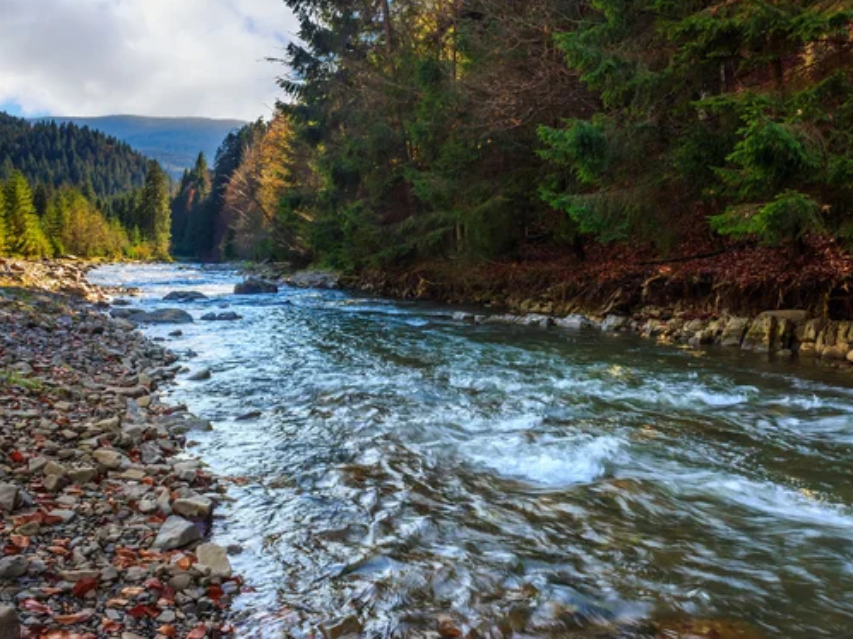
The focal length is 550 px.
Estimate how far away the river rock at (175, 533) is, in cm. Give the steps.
Opposite edges: (157, 533), (204, 533)
Physical size ≈ 28.3 cm
Size in pixels = 204 − 157 = 47 px
Depth = focal length × physical size ÷ size in pixels = 550 × 28.3 ÷ 47 = 331.2 cm
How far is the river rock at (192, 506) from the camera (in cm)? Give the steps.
Opposite edges: (171, 506), (212, 506)
Physical size ≈ 27.6 cm
Size in pixels = 212 − 171 = 41 px
Depth = focal length × physical size ÷ size in pixels = 550 × 27.6 ÷ 41 = 370.2 cm
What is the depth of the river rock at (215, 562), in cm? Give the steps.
Opposite edges: (195, 561), (230, 561)
Physical size ≈ 19.2 cm
Size in pixels = 230 − 195 = 35 px
Depth = focal length × physical size ÷ size in pixels = 550 × 19.2 ÷ 35 = 301.7 cm
